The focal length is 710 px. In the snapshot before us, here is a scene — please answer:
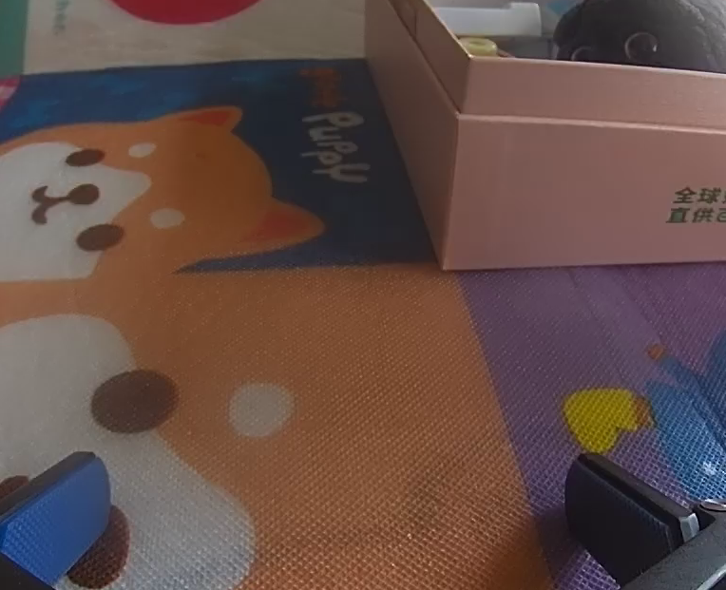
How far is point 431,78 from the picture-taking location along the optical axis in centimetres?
21.4

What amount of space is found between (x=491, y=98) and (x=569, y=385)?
8.0cm

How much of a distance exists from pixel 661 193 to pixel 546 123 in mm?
49

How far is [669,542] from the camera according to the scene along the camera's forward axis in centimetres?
9.5

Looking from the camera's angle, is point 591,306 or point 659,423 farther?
point 591,306

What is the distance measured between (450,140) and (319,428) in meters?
0.088

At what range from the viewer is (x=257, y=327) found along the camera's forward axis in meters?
0.200

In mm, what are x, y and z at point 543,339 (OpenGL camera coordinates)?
(51, -13, -198)

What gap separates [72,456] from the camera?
0.135 meters

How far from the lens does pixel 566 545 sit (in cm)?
14.5

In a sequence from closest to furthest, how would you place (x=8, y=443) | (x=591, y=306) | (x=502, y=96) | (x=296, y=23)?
(x=8, y=443) < (x=502, y=96) < (x=591, y=306) < (x=296, y=23)

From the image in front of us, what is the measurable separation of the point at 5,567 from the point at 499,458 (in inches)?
4.62

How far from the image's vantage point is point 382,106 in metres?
0.323

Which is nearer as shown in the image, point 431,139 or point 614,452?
point 614,452

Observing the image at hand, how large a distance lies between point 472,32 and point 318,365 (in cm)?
20.5

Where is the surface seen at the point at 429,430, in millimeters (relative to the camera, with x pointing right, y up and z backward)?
(16, -33, -172)

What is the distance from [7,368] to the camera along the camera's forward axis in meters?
0.182

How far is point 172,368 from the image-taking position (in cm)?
18.6

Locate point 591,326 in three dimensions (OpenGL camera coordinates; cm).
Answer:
(6.8, -0.9, -20.3)

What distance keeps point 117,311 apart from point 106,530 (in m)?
0.078

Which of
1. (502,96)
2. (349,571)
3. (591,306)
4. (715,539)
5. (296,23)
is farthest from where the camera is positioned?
(296,23)

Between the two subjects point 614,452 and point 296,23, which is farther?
point 296,23

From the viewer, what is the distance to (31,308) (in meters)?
0.203
